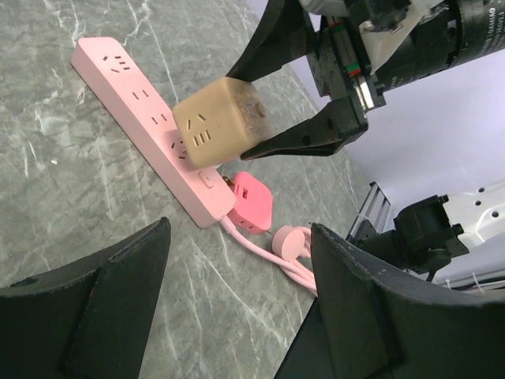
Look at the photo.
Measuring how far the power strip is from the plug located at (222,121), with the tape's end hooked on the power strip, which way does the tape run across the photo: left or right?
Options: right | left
right

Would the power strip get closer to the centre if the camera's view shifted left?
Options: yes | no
yes

